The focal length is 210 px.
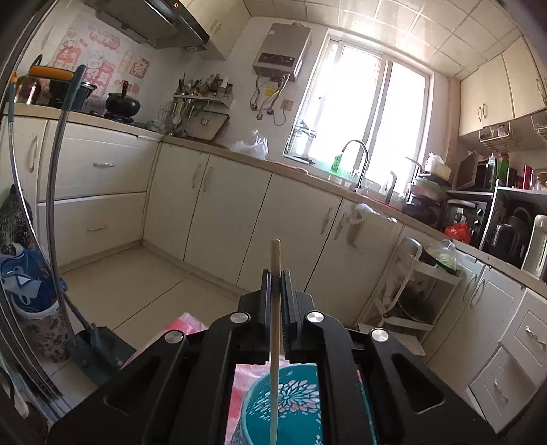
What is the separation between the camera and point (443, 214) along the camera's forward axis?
1.204 metres

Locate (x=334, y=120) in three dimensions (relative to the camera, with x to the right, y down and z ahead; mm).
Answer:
(494, -811, 1489)

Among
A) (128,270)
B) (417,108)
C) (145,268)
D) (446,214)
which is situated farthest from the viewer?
(417,108)

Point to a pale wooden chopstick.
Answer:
(274, 342)

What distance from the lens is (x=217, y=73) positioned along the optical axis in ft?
4.828

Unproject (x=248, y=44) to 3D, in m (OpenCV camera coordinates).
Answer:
(-0.212, -1.615, 1.400)

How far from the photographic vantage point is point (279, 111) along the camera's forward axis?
1481mm

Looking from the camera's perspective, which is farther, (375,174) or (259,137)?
(375,174)

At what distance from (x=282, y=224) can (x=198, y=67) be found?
166.8 centimetres

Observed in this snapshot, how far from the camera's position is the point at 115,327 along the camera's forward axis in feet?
2.009

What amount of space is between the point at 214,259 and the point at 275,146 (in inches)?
37.18

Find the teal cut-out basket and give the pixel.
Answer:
(291,407)

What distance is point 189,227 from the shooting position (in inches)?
46.26

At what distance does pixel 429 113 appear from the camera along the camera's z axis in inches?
49.60

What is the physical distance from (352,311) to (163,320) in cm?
99.5

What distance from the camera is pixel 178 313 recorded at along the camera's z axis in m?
0.880

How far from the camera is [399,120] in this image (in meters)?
1.400

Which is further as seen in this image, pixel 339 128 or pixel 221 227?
pixel 339 128

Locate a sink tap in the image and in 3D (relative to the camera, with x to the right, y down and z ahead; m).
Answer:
(359, 157), at (0.680, -0.506, 1.489)

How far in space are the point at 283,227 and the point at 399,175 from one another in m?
1.134
